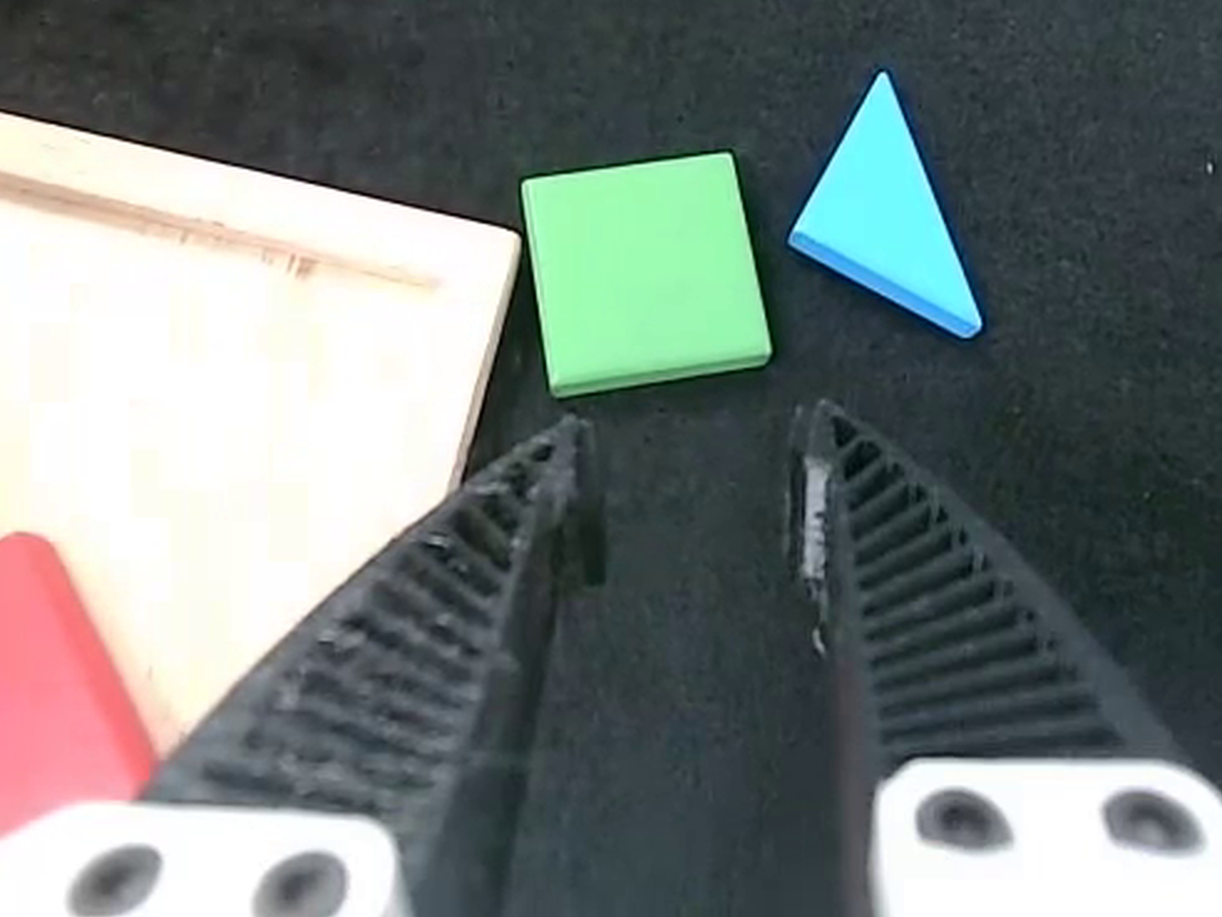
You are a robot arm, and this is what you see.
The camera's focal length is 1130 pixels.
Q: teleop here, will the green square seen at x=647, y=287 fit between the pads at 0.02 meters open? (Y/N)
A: N
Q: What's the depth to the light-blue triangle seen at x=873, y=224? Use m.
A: 0.185 meters
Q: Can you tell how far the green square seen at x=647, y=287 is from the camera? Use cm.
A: 17.9 centimeters
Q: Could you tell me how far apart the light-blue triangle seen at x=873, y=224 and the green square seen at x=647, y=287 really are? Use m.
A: 0.039 meters
